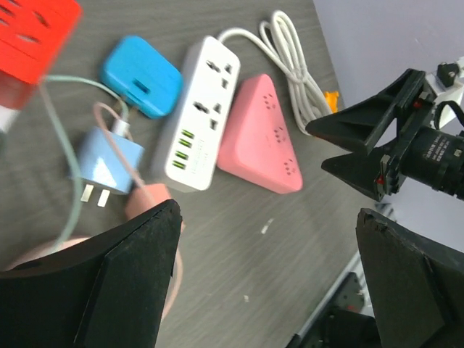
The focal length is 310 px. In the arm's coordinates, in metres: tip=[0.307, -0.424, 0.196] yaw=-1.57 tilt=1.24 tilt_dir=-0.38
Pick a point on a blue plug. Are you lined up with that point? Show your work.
Blue plug: pixel (109, 161)
Spot straight below the gripper: (119, 224)
Error right in the picture ≈ -0.023 m
Error up in the picture ≈ 0.047 m
Picture right, in the arm's axes = (cos(yaw), sin(yaw)) = (cos(-1.57), sin(-1.57)) = (0.001, -1.000)
Picture up, in the arm's axes = (-sin(yaw), cos(yaw)) = (1.000, 0.001)
Move = error right * picture right + error up * picture up = -0.023 * (0.001, -1.000) + 0.047 * (1.000, 0.001) = (0.047, 0.023) m
Goal = tip + move = (0.307, -0.424) + (0.047, 0.023) = (0.354, -0.401) m
Length of the move = sqrt(0.047^2 + 0.023^2) = 0.052 m
Lined up (within 0.02 m)? 0.052 >= 0.02, so no
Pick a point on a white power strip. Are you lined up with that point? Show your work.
White power strip: pixel (199, 116)
Spot straight below the gripper: (119, 224)
Error right in the picture ≈ 0.052 m
Error up in the picture ≈ 0.105 m
Picture right, in the arm's axes = (cos(yaw), sin(yaw)) = (cos(-1.57), sin(-1.57)) = (0.001, -1.000)
Picture up, in the arm's axes = (-sin(yaw), cos(yaw)) = (1.000, 0.001)
Move = error right * picture right + error up * picture up = 0.052 * (0.001, -1.000) + 0.105 * (1.000, 0.001) = (0.105, -0.052) m
Goal = tip + move = (0.307, -0.424) + (0.105, -0.052) = (0.412, -0.476) m
Length of the move = sqrt(0.105^2 + (-0.052)^2) = 0.117 m
Lined up (within 0.02 m)? 0.117 >= 0.02, so no
